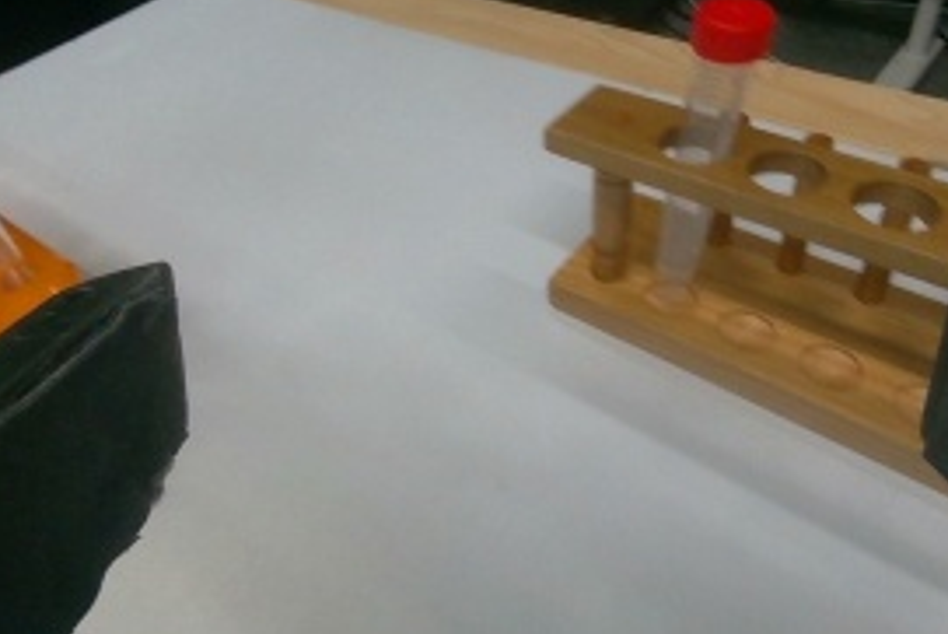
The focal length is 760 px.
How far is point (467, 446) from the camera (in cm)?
26.3
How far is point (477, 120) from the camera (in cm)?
41.9
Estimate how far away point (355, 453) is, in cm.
26.5
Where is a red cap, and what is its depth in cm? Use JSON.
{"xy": [736, 19], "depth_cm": 20.0}
